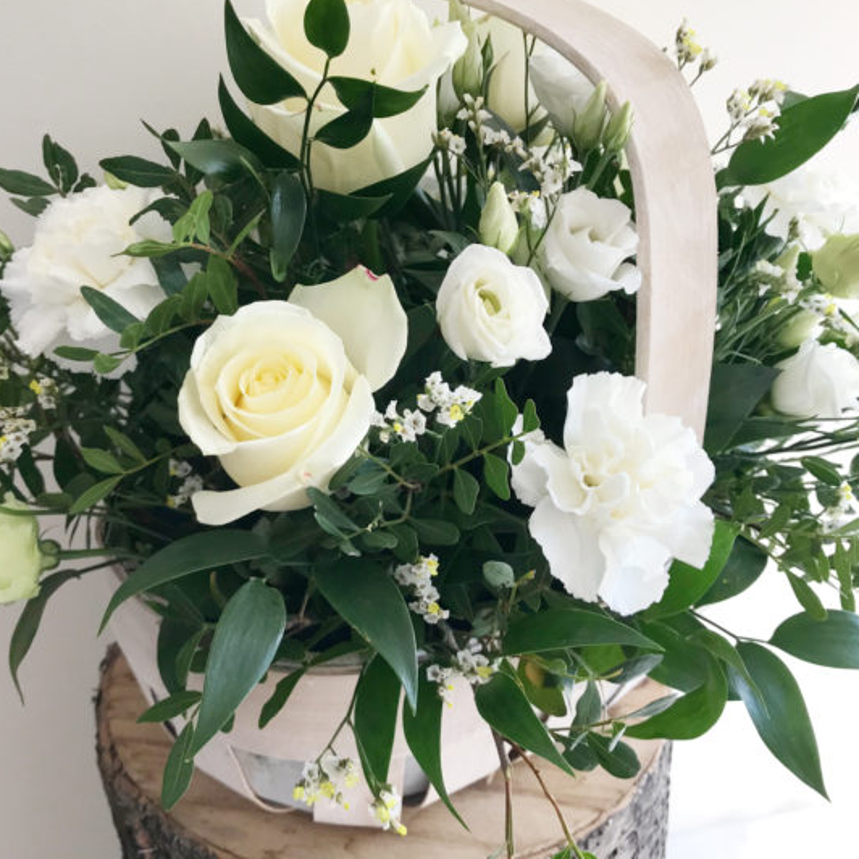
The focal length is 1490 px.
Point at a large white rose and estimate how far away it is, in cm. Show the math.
Location: (289, 389)
Opposite edges: (196, 512), (383, 276)
Span in pixels = √((383 - 196)² + (512 - 276)²) = 301 px
Actual span ≈ 8.7 cm
Distance from the camera = focal length × actual span / span in pixels = 1490 × 8.7 / 301 = 43.1 cm
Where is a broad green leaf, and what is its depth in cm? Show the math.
Location: (188, 561)
Opposite edges: (105, 607), (259, 533)
Span in pixels = √((259 - 105)² + (607 - 533)²) = 171 px
Actual span ≈ 5.2 cm
Distance from the camera = focal length × actual span / span in pixels = 1490 × 5.2 / 171 = 45.3 cm
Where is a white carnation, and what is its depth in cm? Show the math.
Location: (617, 494)
Opposite edges: (599, 373), (633, 612)
Span in pixels = √((633 - 599)² + (612 - 373)²) = 241 px
Actual span ≈ 7.1 cm
Distance from the camera = focal length × actual span / span in pixels = 1490 × 7.1 / 241 = 43.9 cm
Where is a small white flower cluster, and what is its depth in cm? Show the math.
Location: (422, 586)
Opposite edges: (414, 562), (435, 622)
Span in pixels = √((435 - 414)² + (622 - 562)²) = 64 px
Actual span ≈ 2.0 cm
Distance from the camera = focal length × actual span / span in pixels = 1490 × 2.0 / 64 = 46.6 cm
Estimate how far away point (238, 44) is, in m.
0.456
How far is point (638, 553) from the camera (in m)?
0.435
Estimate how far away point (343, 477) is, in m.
0.437
